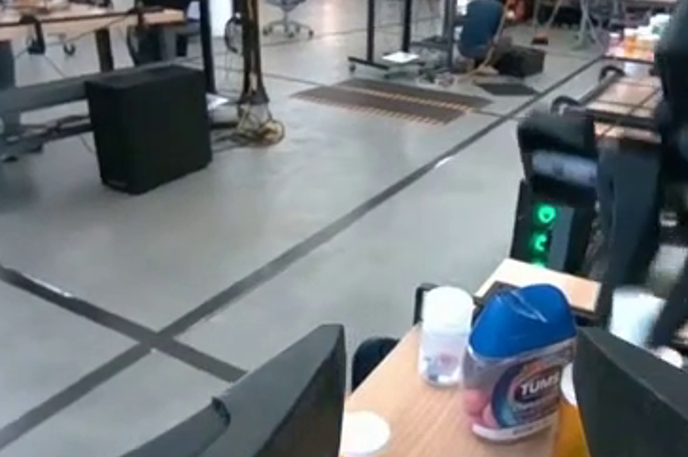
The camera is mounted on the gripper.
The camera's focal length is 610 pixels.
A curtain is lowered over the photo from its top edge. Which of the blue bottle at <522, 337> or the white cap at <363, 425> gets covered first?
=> the blue bottle
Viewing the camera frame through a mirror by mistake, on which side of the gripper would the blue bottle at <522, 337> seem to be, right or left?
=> left
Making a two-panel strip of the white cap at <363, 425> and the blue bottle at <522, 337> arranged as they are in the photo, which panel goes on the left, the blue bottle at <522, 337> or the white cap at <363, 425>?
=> the white cap
